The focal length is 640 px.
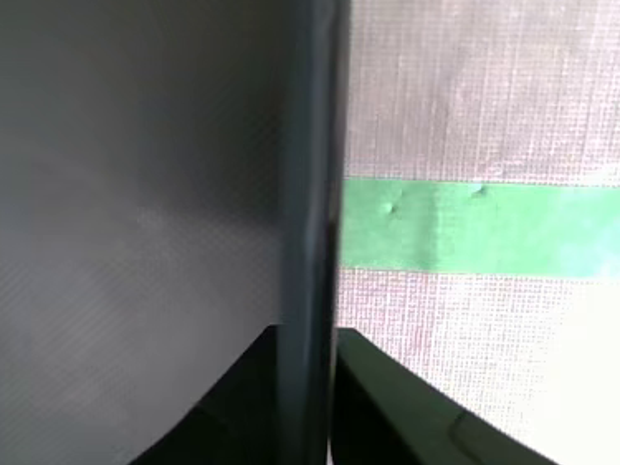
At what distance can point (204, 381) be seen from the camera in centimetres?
13.7

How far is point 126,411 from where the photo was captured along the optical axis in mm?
141

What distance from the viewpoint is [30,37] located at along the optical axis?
11.8 cm

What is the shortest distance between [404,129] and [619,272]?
0.169 ft

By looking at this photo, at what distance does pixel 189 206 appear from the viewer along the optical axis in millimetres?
126

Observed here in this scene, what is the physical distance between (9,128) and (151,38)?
3.5 cm

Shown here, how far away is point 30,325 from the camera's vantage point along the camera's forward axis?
137 millimetres

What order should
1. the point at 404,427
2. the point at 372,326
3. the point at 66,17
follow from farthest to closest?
the point at 372,326 → the point at 66,17 → the point at 404,427

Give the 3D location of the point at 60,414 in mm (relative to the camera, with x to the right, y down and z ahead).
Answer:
(-58, 42, 143)

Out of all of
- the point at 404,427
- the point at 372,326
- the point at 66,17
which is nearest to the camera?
the point at 404,427

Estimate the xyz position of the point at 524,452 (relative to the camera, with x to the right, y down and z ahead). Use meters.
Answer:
(0.021, 0.022, 0.066)

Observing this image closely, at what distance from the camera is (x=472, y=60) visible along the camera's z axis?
0.120 m

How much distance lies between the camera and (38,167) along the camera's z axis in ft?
0.413

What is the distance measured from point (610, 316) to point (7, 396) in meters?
0.133

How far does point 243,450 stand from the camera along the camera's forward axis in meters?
0.063

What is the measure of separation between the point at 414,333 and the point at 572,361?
3.3 cm

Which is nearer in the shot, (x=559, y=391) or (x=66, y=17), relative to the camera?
(x=66, y=17)

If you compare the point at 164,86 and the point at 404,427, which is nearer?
the point at 404,427

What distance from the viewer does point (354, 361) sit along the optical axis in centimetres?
9.0

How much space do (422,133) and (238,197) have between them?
37 millimetres

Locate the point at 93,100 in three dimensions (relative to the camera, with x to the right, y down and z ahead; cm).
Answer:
(-4.2, -2.6, 12.1)

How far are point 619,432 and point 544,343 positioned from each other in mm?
27

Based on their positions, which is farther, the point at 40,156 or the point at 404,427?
the point at 40,156
